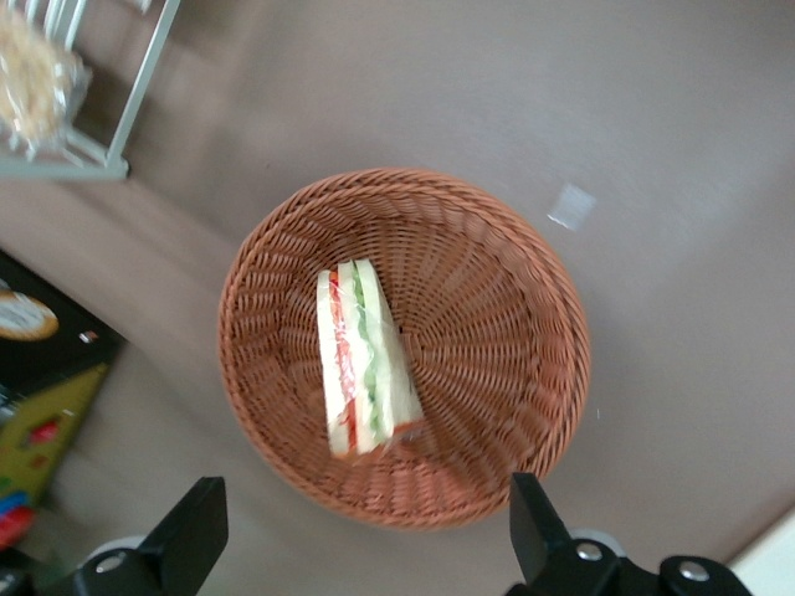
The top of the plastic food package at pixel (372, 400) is 12.7cm above the table.
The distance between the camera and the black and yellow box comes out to 41.9cm.
